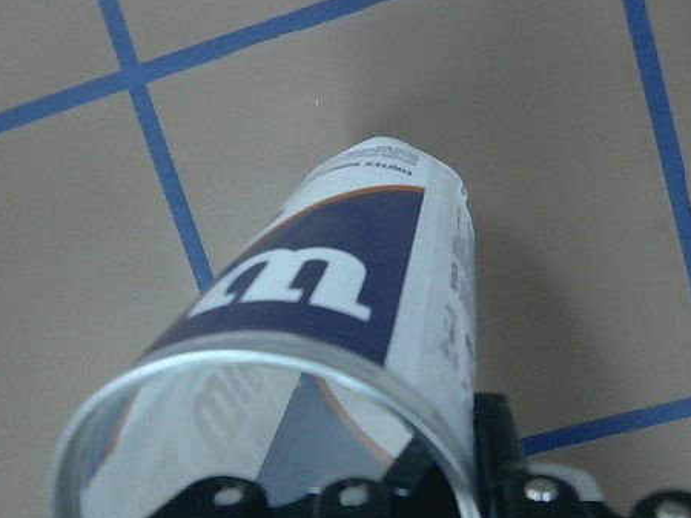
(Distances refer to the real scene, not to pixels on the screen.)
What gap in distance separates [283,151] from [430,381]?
9.67 inches

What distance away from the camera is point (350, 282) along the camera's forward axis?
0.15m

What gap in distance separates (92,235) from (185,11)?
0.12m

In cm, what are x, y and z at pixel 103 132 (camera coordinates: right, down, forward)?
(-12.3, -6.4, 38.0)

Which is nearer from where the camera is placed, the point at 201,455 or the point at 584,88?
the point at 201,455

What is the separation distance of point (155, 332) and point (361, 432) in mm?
196

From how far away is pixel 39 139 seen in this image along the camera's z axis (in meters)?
0.39

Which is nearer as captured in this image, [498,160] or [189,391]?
[189,391]

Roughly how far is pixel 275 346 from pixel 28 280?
31.4 centimetres

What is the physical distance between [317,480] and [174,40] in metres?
0.24

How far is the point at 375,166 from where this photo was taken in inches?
9.05

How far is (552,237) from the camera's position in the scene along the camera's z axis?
1.134ft

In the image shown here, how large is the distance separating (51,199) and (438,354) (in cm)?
30.5

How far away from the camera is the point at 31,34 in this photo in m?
0.38

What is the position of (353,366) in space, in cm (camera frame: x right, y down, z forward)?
(0.2, 1.9, 12.8)

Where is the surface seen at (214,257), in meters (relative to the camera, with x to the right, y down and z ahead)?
(-0.067, -0.001, 0.379)

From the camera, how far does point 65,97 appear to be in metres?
0.38

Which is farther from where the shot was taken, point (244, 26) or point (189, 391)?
point (244, 26)

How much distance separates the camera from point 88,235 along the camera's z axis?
39.1 centimetres

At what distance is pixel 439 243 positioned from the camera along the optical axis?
187 mm

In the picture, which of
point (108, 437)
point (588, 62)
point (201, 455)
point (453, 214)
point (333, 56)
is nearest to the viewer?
point (108, 437)

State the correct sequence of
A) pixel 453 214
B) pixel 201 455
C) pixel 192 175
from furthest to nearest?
1. pixel 192 175
2. pixel 453 214
3. pixel 201 455

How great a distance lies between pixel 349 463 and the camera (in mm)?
223
